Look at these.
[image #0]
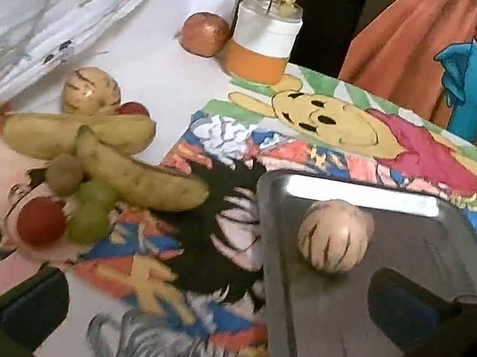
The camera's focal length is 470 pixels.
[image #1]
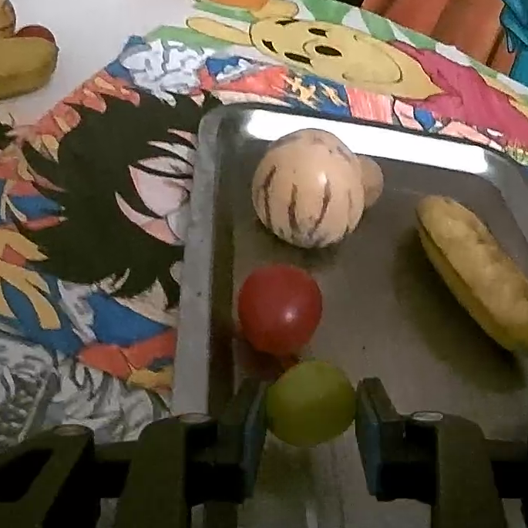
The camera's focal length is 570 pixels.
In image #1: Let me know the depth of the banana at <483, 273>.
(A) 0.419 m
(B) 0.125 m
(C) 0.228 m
C
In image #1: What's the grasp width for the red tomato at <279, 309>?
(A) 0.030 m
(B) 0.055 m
A
